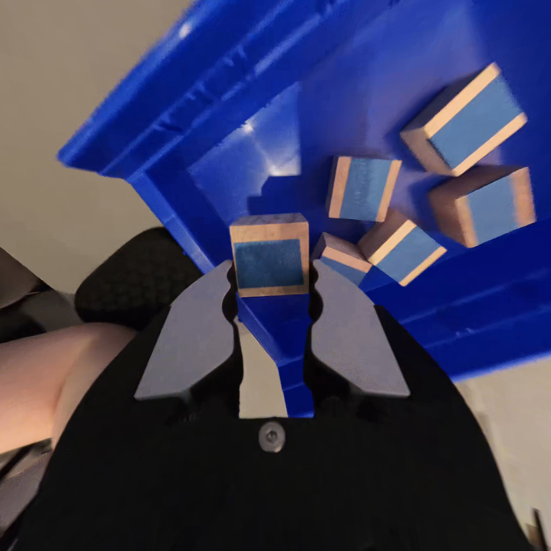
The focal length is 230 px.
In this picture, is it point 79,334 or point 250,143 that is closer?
point 250,143

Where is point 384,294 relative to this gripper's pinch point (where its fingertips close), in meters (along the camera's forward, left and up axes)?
(0.068, -0.102, -0.024)

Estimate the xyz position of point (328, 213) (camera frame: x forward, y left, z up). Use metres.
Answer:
(0.163, -0.038, 0.043)

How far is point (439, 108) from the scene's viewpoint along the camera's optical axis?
5.30 inches

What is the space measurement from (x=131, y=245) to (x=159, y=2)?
6.92 inches

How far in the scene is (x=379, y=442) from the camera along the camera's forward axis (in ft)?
0.162

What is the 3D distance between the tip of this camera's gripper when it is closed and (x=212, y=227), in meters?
0.083

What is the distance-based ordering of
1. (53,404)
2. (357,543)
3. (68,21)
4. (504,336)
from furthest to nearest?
(53,404), (68,21), (504,336), (357,543)

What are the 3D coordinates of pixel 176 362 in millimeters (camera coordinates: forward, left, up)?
(71, 30, -27)

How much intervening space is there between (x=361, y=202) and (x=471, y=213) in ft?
0.234

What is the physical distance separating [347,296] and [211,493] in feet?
0.253

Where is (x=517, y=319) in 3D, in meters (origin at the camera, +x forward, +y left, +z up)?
(0.143, -0.149, -0.027)

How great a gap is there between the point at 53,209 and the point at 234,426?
291 millimetres

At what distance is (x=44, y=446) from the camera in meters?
2.049

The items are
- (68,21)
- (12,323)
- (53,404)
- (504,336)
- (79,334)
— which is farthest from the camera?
(12,323)

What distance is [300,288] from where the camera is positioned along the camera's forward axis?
125 millimetres

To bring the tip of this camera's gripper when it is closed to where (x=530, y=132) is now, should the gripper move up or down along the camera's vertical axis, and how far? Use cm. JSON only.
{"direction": "up", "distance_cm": 9.4}

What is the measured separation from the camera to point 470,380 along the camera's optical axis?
10.75 inches

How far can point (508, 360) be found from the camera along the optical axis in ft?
0.429

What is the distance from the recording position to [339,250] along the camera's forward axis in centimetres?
17.7

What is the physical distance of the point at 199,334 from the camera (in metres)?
0.081

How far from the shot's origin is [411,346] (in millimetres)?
76

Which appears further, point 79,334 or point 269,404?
point 269,404

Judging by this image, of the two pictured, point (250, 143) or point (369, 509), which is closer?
point (369, 509)

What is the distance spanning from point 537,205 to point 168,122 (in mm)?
267

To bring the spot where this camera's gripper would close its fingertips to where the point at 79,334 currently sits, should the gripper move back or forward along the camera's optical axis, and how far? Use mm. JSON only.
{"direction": "forward", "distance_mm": 84}

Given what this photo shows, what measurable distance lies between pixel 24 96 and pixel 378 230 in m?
0.302
